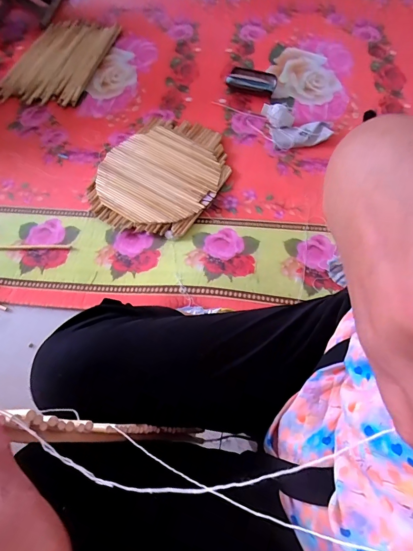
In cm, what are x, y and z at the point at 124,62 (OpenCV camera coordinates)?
(-26.6, -69.4, 114.2)

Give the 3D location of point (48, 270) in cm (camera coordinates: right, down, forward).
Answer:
(-38.1, -1.2, 84.4)

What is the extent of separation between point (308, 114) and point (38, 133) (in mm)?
808

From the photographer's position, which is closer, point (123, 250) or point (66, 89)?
point (123, 250)

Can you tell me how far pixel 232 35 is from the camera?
1.153 m

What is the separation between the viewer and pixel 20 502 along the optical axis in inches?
7.15

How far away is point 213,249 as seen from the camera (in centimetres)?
83.8

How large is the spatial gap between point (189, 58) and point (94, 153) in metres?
0.480

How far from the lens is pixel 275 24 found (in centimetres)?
117.0

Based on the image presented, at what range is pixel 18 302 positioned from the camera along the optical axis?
0.810 m

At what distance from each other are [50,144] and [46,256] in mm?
389

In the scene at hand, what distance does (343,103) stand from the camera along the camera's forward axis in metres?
1.021

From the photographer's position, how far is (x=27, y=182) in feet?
3.184

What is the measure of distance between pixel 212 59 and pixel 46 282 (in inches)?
33.88

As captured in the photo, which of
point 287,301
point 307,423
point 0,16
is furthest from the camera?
point 0,16

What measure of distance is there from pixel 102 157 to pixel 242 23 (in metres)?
0.672

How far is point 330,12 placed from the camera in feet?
3.753

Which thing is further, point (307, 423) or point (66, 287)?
point (66, 287)

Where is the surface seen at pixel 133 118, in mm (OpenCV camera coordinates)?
(-221, -479, 1068)

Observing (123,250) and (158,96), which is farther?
(158,96)

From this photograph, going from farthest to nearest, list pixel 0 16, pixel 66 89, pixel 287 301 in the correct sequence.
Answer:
pixel 0 16 → pixel 66 89 → pixel 287 301

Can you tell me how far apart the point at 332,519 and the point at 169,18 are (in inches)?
60.60

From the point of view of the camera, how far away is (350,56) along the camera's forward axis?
1090mm
